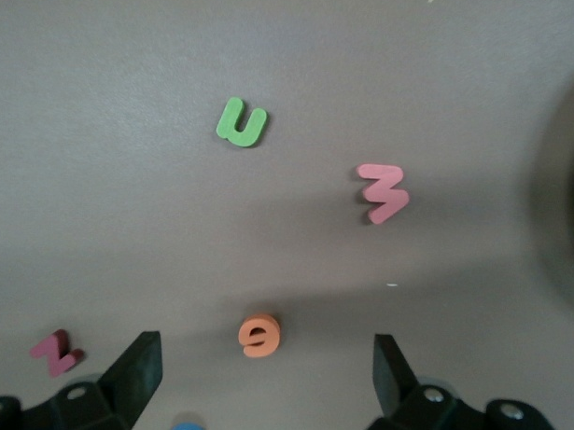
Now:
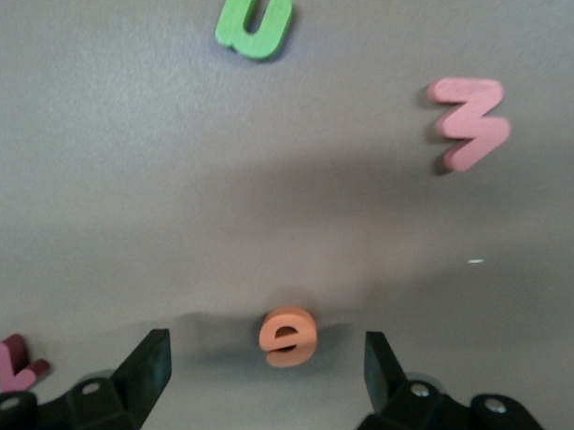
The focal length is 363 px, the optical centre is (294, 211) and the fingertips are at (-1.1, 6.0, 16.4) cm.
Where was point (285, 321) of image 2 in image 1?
[257, 324]
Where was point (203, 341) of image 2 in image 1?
[199, 336]
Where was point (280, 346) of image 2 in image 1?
[253, 342]
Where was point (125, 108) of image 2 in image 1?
[152, 173]
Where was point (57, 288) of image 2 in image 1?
[94, 296]
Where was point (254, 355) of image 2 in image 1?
[235, 347]
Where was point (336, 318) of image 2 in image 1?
[293, 322]
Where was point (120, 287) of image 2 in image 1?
[141, 296]
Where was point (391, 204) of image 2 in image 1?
[332, 244]
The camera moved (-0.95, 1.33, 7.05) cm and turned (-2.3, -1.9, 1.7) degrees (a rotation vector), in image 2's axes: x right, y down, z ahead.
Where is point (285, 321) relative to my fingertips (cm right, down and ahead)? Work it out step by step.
In image 1: (257, 324)
Lens distortion: small
Corrected for the turn = (257, 324) rotated by (2.3, 1.9, -1.7) degrees = (273, 309)
Shift in x = 273 - 285 = -12 px
Pixels from centre = 273 - 294 = -21 px
Depth = (focal length × move right - pixels from centre × move ahead) / shift = (363 × (-0.95) - (-21) × 7.05) / (-12) = (-344.85 - (-148.05)) / (-12) = -196.8 / (-12) = 16.4 cm
Right of the camera = (x - centre x) × depth / focal length = (285 - 294) × 16.4 / 363 = -0.4 cm
Down from the camera = (y - centre y) × depth / focal length = (321 - 211) × 16.4 / 363 = 5.0 cm
Offset = (right, down, depth) - fingertips = (-0.4, 5.0, 16.4) - (-1.1, 6.0, 16.4) = (0.7, -1.0, 0.0) cm
If I closed now, would that point be between the fingertips? yes
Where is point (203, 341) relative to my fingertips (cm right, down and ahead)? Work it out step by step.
In image 1: (199, 336)
Lens distortion: small
Corrected for the turn = (199, 336) rotated by (2.3, 1.9, -1.7) degrees = (216, 322)
Shift in y = 322 - 341 = -19 px
Pixels from centre = 322 - 211 = 111 px
Depth = (focal length × move down - pixels from centre × move ahead) / shift = (363 × 1.33 - 111 × 7.05) / (-19) = (482.79 - 782.55) / (-19) = -299.76 / (-19) = 15.8 cm
Right of the camera = (x - centre x) × depth / focal length = (203 - 294) × 15.8 / 363 = -4.0 cm
Down from the camera = (y - centre y) × depth / focal length = (341 - 211) × 15.8 / 363 = 5.7 cm
Offset = (right, down, depth) - fingertips = (-4.0, 5.7, 15.8) - (-1.1, 6.0, 16.4) = (-2.9, -0.3, -0.6) cm
If I closed now, would that point be between the fingertips? maybe
